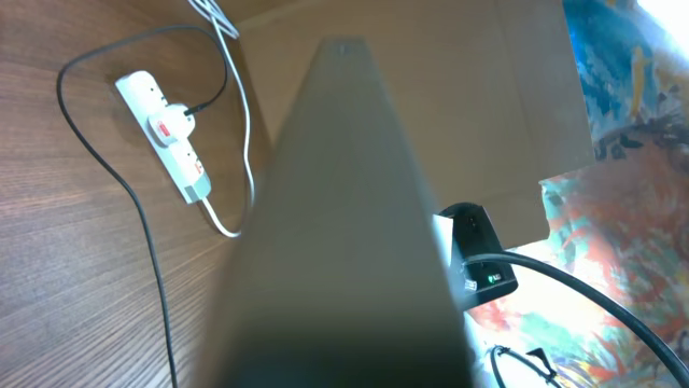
Say the depth of the spot at (455,88). Report lengths in mm.

Around 861 mm.

Looking at this photo, is the spot at (75,347) or the spot at (628,210) farther from where the picture was taken?

The spot at (628,210).

I need to know if the spot at (88,233) is closer than 680 mm to the camera.

Yep.

the spot at (586,28) or the spot at (42,119) nearer to camera

The spot at (42,119).

Work out how far the spot at (621,222) is from the camera's viewpoint. Report lengths in mm.

Around 2210 mm.

